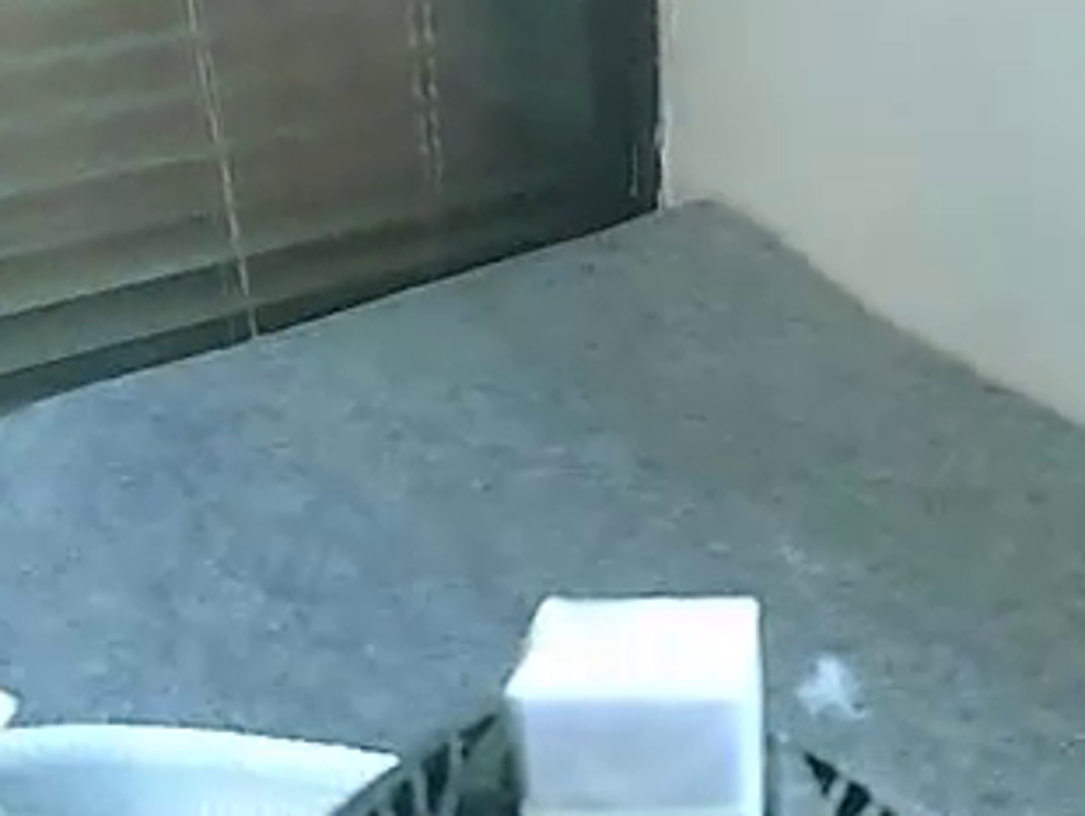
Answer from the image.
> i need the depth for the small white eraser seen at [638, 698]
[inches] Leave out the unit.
4.4
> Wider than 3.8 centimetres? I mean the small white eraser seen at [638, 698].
No
